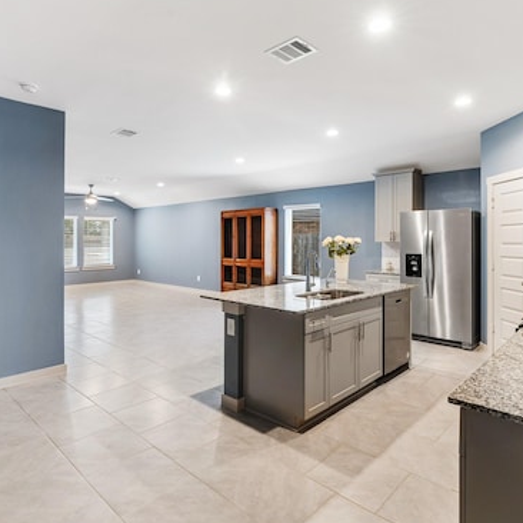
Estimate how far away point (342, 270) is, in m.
3.988
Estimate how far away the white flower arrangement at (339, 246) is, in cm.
397.1
